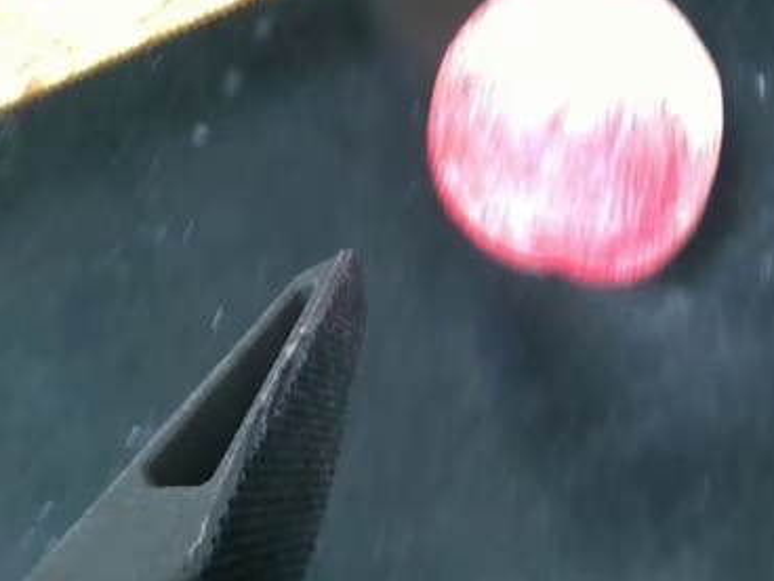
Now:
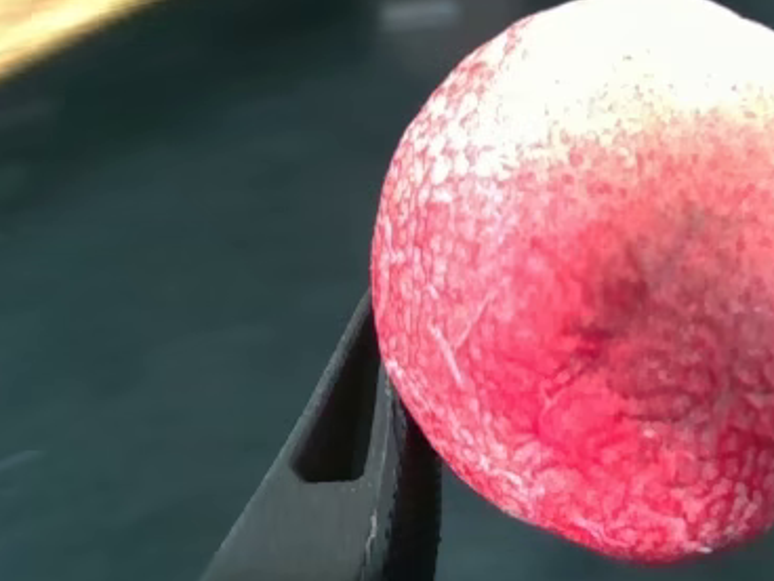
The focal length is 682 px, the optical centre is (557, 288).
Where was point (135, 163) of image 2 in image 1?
[358, 75]
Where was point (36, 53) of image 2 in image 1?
out of view
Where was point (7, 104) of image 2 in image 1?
[262, 18]
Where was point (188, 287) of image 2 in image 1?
[388, 183]
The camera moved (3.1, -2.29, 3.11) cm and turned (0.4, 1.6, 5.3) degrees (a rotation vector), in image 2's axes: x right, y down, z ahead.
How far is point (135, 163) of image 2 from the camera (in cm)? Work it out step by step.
Match in image 1: (358, 75)
Lens distortion: small
With the camera's turn undone = (358, 75) rotated by (-0.4, -1.6, -5.3) degrees = (319, 99)
Parallax in x = 319 - 135 = 184 px
Pixels from centre = 319 - 557 = -238 px
Depth = (focal length * move right - pixels from centre * move ahead) / parallax = (682 * 3.1 - (-238) * 3.11) / 184 = (2114.2 - (-740.18)) / 184 = 2854.38 / 184 = 15.5 cm
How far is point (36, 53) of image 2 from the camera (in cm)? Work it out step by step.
Match in image 1: out of view, so can't triangulate
Depth: about 14.7 cm
